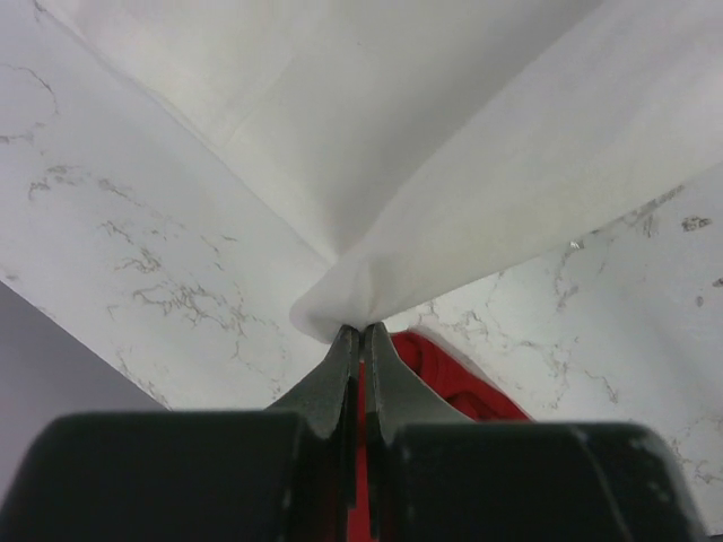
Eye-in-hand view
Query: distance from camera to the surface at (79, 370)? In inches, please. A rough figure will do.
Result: Maybe 13 inches.
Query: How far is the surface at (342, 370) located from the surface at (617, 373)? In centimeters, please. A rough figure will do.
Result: My estimate is 20 centimeters.
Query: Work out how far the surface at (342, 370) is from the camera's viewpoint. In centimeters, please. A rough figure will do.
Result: 10 centimeters or so.
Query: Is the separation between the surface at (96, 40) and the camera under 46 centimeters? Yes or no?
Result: yes
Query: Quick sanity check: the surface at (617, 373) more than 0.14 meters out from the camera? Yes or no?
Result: yes
